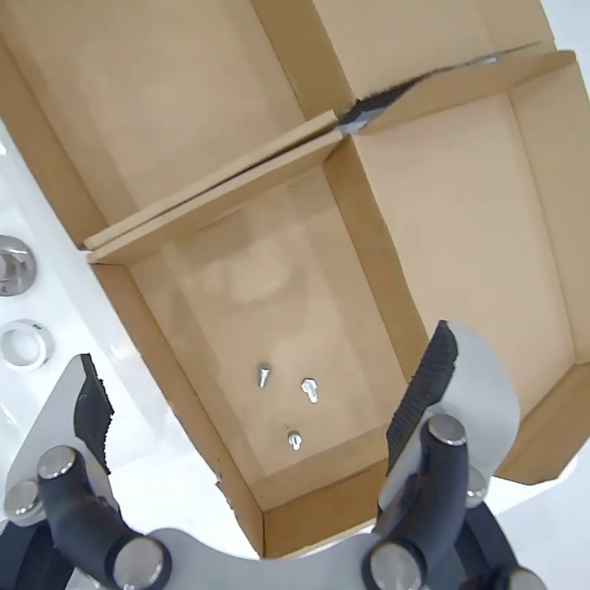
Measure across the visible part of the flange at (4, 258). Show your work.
True size ≈ 5.5 cm
Opposite edges: (4, 235), (4, 297)
Size in pixels = 297 − 235 = 62 px
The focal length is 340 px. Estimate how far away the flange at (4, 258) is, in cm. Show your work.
Distance from the camera = focal length × true size ÷ size in pixels = 340 × 5.5 ÷ 62 = 30.2 cm
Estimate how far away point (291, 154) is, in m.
0.240
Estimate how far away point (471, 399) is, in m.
0.086
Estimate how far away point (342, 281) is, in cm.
32.3
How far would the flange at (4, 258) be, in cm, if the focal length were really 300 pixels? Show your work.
Distance from the camera = focal length × true size ÷ size in pixels = 300 × 5.5 ÷ 62 = 26.6 cm
